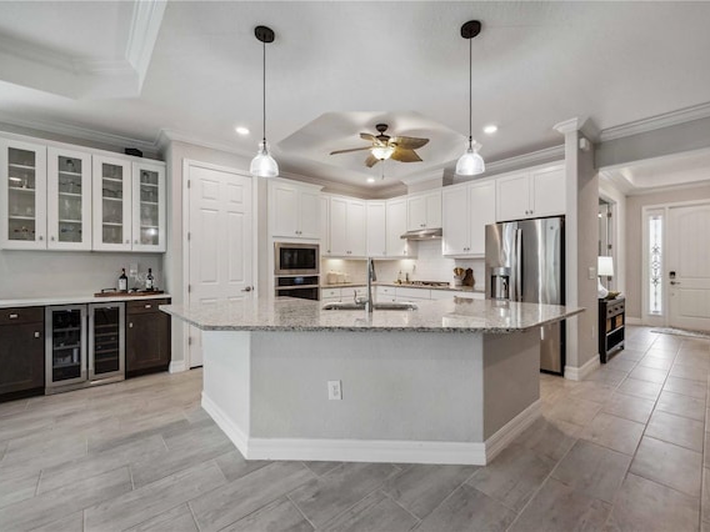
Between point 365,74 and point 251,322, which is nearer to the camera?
point 251,322

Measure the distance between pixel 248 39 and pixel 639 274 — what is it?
7568 mm

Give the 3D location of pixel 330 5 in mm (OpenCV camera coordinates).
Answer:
(-131, -1447, 1910)

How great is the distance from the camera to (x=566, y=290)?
3.42m

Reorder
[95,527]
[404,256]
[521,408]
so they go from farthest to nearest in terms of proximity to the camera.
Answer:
1. [404,256]
2. [521,408]
3. [95,527]

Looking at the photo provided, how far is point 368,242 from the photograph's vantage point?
231 inches

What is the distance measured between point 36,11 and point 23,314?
2.40 metres

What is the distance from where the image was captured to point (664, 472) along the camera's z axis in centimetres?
186

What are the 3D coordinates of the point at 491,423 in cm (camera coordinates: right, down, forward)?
(86, 99, 210)

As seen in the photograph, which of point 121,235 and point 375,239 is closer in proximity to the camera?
point 121,235

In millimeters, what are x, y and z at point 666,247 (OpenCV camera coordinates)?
(5737, -336, 5999)

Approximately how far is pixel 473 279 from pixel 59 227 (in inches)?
196

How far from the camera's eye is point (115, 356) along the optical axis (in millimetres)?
3609

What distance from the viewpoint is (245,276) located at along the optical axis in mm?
4368

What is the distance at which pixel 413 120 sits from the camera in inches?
140

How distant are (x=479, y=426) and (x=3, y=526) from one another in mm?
2393

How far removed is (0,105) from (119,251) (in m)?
1.55

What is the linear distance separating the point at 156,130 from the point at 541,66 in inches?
146

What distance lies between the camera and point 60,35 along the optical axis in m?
2.51

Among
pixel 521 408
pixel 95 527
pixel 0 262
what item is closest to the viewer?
pixel 95 527

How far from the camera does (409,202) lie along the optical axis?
217 inches

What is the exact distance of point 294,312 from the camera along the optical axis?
89.1 inches
